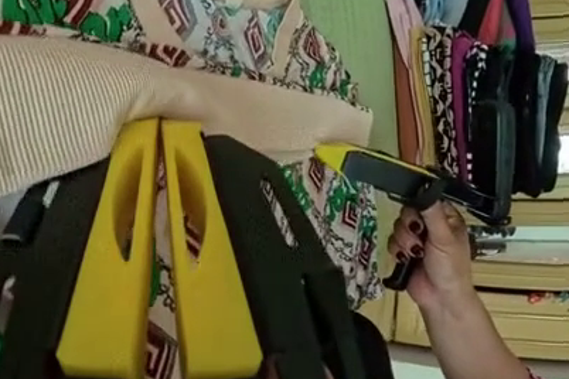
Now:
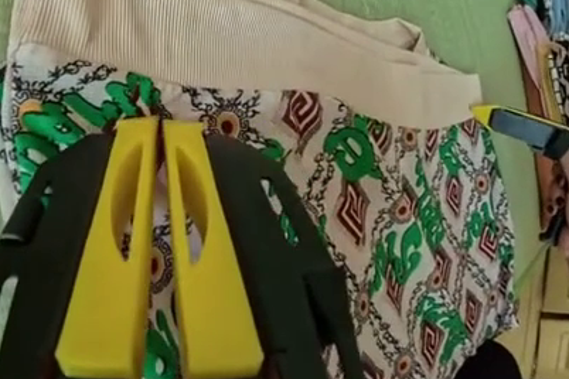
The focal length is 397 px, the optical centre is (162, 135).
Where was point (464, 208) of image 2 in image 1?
[327, 183]
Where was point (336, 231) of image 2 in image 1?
hidden
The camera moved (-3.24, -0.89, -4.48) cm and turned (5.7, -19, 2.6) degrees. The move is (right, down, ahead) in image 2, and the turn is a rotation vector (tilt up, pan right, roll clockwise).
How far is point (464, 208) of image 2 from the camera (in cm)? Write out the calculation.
In image 1: (327, 183)
Lens distortion: too large to triangulate
Depth ≈ 39.6 cm
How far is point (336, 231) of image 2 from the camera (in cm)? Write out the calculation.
In image 1: hidden, so can't triangulate
Depth ≈ 27.5 cm
